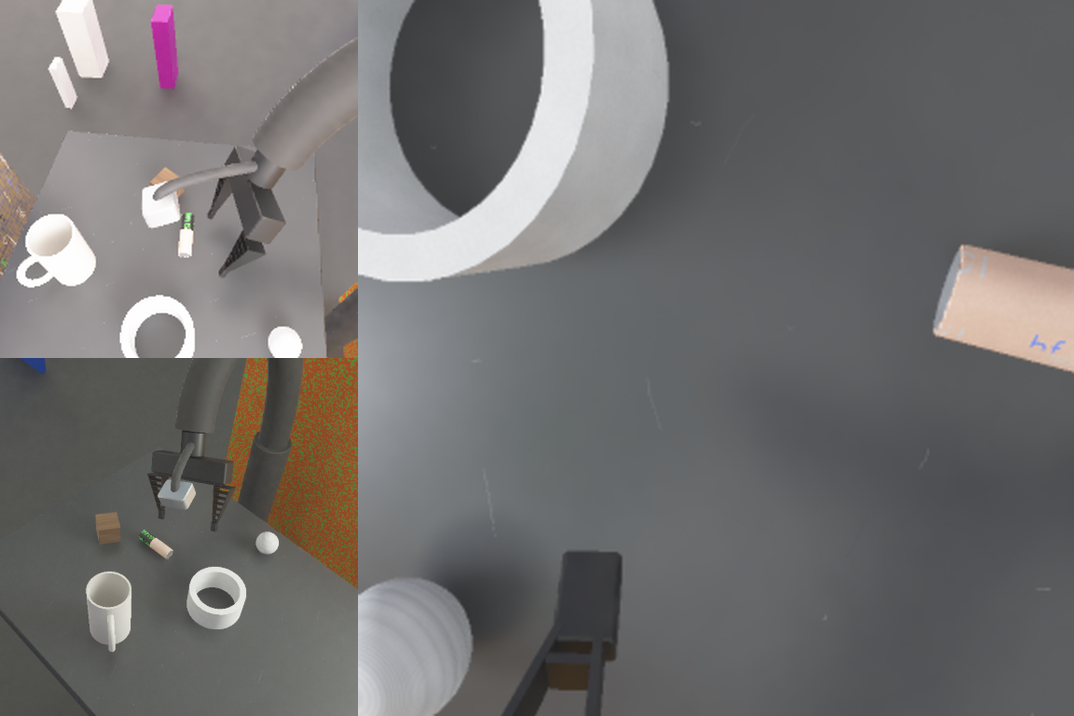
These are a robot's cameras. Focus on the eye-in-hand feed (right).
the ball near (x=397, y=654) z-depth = 18.8 centimetres
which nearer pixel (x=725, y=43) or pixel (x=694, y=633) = pixel (x=725, y=43)
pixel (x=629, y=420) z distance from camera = 19.6 centimetres
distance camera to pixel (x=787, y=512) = 19.1 centimetres
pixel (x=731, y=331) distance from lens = 18.4 centimetres
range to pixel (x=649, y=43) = 16.0 centimetres
